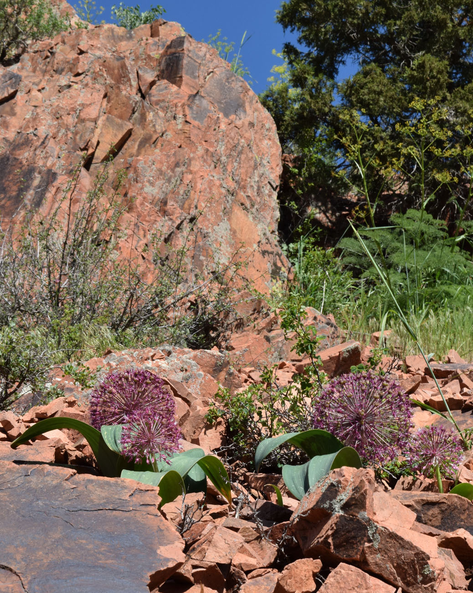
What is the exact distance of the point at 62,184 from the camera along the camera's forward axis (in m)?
6.26

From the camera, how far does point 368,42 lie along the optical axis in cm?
1102

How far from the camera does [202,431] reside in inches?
123

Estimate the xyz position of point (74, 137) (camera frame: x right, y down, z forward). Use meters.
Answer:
(-1.97, -1.93, 6.61)

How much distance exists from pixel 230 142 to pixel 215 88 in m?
1.04

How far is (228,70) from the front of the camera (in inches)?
314

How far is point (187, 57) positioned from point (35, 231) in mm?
3517

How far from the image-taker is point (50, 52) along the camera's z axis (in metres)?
7.43

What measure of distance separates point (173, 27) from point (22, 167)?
3.42m

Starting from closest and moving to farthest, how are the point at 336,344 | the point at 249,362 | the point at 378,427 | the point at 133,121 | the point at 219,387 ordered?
the point at 378,427
the point at 219,387
the point at 249,362
the point at 336,344
the point at 133,121

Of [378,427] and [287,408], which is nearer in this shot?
[378,427]

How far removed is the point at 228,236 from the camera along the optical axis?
263 inches

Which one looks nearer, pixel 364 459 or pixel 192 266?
pixel 364 459

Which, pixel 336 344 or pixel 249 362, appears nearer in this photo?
pixel 249 362

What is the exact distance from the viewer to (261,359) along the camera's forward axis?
490cm

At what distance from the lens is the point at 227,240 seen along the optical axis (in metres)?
6.66

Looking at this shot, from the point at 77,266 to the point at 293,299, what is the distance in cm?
316

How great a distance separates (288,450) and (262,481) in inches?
9.8

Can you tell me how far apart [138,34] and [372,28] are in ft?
17.1

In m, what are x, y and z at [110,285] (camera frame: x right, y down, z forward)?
(-1.29, -0.11, 5.56)

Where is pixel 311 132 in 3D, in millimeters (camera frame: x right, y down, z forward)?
(1423, -3129, 10367)

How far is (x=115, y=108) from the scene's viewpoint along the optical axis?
704 centimetres

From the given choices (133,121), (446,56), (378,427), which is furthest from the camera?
(446,56)
